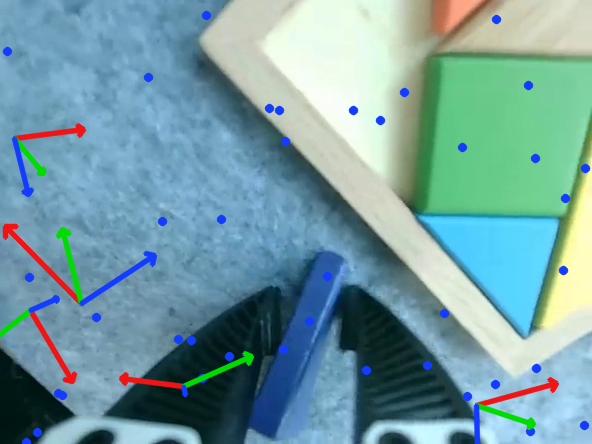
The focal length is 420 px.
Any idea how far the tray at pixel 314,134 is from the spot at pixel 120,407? 0.067m
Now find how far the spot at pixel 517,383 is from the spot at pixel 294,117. 0.103m
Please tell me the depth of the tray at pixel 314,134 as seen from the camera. 0.091m
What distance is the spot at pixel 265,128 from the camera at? 0.099m
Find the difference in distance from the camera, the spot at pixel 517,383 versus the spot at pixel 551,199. 0.032m
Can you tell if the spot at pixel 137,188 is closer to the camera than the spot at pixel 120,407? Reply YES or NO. NO
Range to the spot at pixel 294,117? 0.090m
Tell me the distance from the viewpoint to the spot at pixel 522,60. 0.083m
